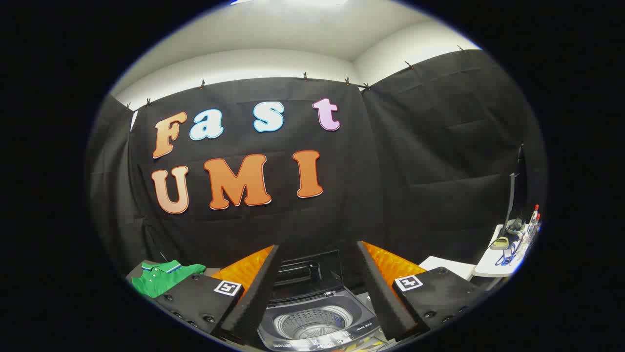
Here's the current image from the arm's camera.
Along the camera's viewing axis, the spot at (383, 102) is 1.010 m out.
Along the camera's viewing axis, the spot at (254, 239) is 0.840 m out.
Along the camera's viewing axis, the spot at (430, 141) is 0.748 m out.
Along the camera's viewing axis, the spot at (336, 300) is 0.421 m out.
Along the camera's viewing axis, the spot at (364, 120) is 1.111 m out.
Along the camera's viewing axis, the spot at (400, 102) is 0.866 m out.
